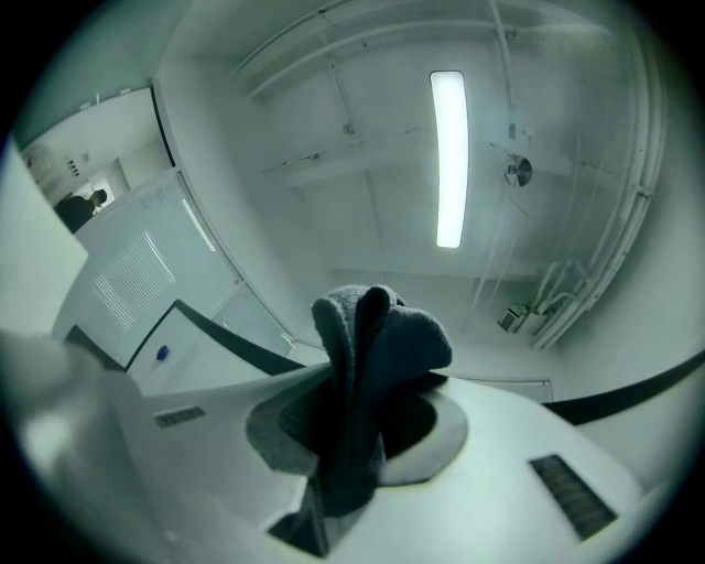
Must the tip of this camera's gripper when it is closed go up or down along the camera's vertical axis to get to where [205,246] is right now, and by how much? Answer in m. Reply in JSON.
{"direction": "up", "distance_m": 0.383}

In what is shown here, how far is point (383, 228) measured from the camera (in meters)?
2.15

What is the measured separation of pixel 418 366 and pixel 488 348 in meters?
2.38

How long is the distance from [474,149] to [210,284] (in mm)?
2864

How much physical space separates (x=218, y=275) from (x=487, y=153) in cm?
289.4

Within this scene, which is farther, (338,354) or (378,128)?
(378,128)

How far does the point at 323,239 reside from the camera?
2.61 metres

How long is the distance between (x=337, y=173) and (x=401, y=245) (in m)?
1.25

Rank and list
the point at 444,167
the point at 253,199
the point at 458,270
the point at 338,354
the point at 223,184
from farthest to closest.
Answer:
the point at 458,270, the point at 253,199, the point at 223,184, the point at 444,167, the point at 338,354

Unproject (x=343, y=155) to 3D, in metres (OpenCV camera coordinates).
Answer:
(-0.178, -1.434, 1.621)

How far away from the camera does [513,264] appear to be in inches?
69.69

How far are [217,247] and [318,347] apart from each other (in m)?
1.79

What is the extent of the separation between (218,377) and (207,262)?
1.18 meters

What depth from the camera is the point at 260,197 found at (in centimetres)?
166.5

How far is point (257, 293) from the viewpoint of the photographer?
1761 millimetres

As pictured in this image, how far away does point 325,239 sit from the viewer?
2.59m

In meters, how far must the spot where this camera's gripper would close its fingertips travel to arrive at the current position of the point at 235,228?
1.95

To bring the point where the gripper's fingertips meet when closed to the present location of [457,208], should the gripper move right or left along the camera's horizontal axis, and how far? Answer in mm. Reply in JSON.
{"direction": "right", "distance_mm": 667}

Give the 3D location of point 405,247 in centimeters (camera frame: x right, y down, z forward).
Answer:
(65.5, -48.1, 223.4)

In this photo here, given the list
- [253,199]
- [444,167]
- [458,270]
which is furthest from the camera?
[458,270]

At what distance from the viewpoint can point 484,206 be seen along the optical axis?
150.2 centimetres

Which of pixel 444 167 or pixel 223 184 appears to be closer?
pixel 444 167

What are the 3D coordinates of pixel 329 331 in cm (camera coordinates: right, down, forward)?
(-1.5, 2.5, 8.2)

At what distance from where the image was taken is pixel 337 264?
9.552 feet

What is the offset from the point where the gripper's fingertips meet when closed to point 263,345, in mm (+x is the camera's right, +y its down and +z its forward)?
(-1200, 755, 1764)

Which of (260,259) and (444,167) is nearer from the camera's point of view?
(444,167)

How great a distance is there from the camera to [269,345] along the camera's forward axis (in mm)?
1950
